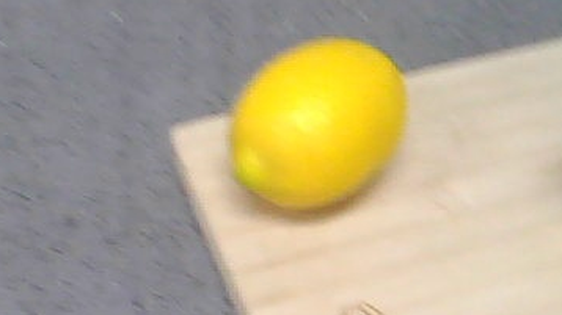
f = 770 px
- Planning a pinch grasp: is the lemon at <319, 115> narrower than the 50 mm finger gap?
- no
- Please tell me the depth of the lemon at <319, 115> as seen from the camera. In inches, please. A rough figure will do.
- 12 in
